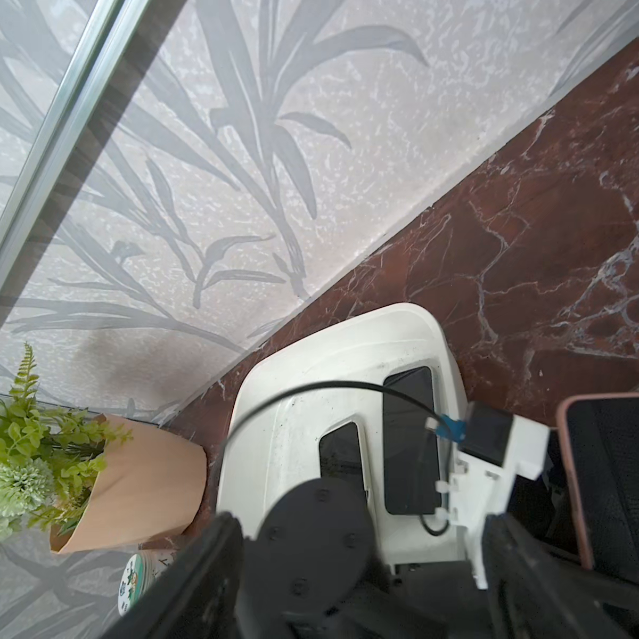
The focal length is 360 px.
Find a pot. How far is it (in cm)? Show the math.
Location: (144, 480)
Opposite edges: (93, 484), (191, 522)
Size in pixels = √((191 − 93)² + (522 − 484)²) = 105 px
Physical size ≈ 17.8 cm
Distance = focal length × physical size / size in pixels = 360 × 17.8 / 105 = 61.0 cm
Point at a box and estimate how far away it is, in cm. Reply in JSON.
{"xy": [337, 342], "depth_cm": 46.2}
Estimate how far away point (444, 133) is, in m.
0.490
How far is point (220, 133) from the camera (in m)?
0.448
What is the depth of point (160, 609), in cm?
6.3
